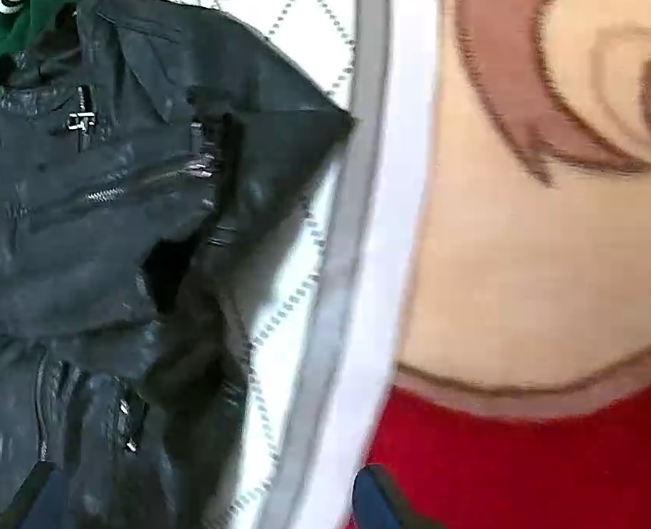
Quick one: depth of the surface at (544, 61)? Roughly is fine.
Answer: roughly 207mm
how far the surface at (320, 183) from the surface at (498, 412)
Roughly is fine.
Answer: roughly 146mm
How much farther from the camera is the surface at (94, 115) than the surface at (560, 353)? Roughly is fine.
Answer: roughly 116mm
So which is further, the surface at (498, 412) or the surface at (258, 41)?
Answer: the surface at (258, 41)
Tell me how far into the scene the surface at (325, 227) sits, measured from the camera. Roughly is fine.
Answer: roughly 252mm
